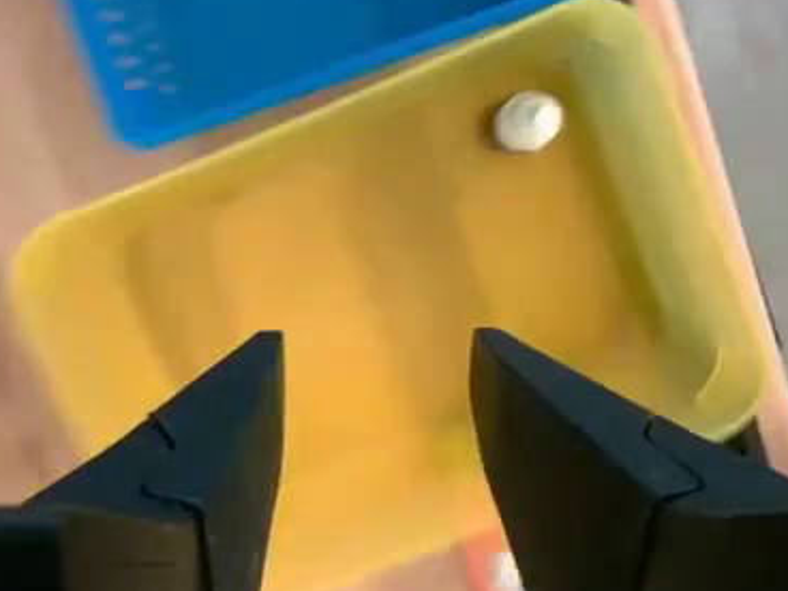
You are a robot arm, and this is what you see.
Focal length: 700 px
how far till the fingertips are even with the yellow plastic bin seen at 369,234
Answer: 14.1 centimetres.
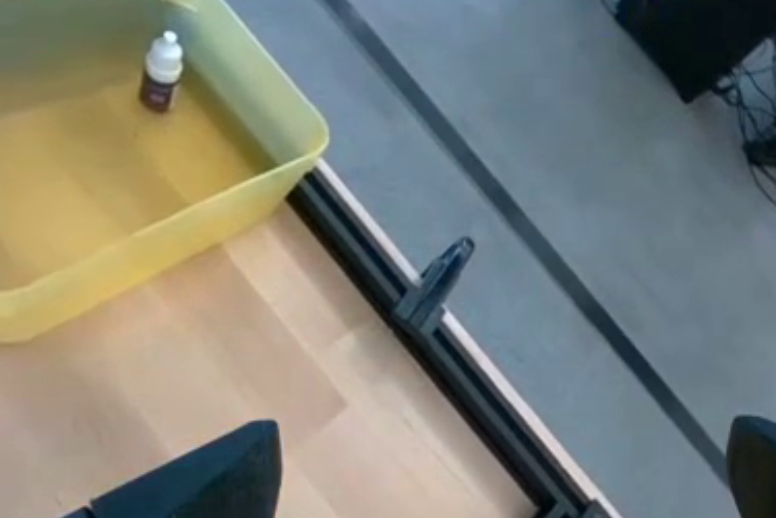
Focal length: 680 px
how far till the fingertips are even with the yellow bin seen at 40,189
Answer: 23.4 centimetres.
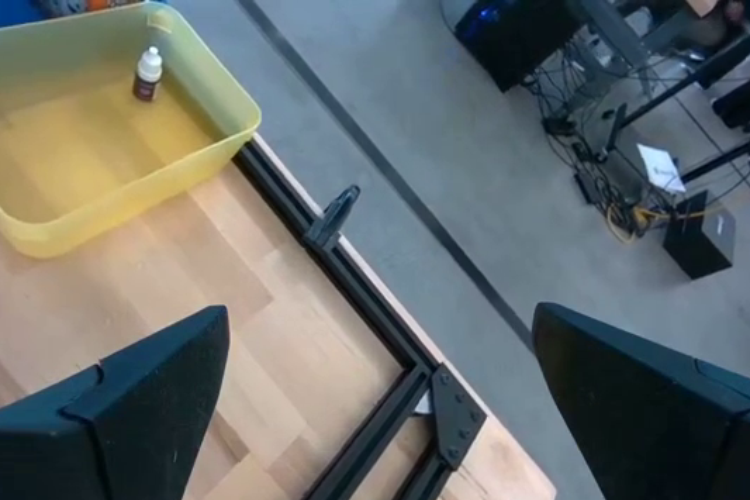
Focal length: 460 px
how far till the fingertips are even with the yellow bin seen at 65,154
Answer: 23.3 centimetres.
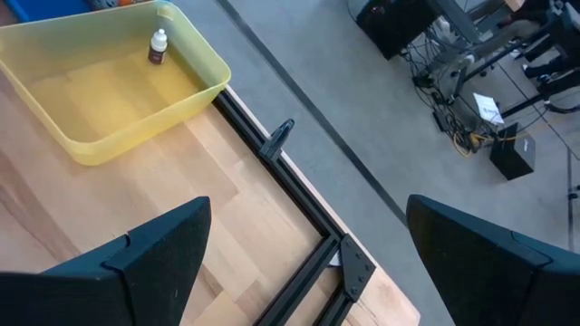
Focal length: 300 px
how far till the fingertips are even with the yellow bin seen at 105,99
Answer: 23.2 centimetres.
